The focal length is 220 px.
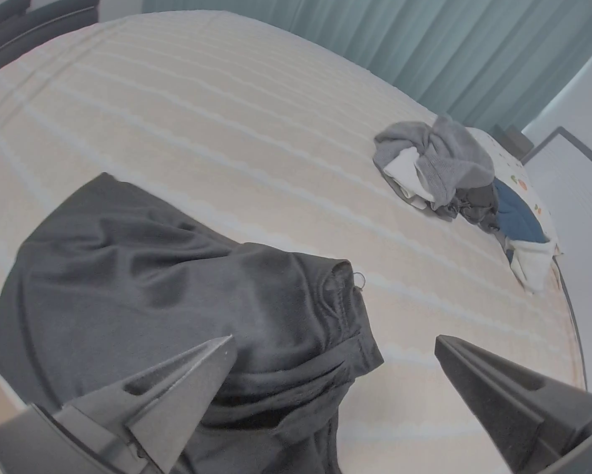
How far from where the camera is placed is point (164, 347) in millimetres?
129

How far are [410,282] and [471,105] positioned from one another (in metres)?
1.558

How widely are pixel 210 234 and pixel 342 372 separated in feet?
0.532

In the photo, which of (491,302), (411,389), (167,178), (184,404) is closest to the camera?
(184,404)

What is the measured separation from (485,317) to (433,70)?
1.468 metres

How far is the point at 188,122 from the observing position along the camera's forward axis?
0.276 m

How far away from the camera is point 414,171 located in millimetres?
311

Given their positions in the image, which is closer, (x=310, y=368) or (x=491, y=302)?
(x=310, y=368)

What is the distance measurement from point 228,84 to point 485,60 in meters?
1.504

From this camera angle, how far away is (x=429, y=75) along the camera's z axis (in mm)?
991

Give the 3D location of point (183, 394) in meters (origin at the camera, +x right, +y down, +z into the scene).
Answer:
(-0.040, 0.052, 0.061)

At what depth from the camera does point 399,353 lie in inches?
7.43

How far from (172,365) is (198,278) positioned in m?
0.100

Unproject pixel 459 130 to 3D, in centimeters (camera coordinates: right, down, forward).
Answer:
(29.9, -20.4, 30.7)

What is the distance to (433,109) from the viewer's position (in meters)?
1.141

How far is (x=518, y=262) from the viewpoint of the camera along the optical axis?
332mm

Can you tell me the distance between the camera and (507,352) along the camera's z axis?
0.726 feet

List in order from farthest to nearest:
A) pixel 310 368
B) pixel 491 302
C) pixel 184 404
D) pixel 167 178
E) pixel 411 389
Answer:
pixel 491 302
pixel 167 178
pixel 411 389
pixel 310 368
pixel 184 404

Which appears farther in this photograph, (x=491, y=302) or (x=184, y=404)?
(x=491, y=302)

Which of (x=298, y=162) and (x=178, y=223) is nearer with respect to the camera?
(x=178, y=223)

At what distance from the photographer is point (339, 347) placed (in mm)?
159

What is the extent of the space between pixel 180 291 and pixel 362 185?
0.890 feet

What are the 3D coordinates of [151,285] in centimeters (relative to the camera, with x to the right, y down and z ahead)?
(-10.9, 3.6, 14.9)
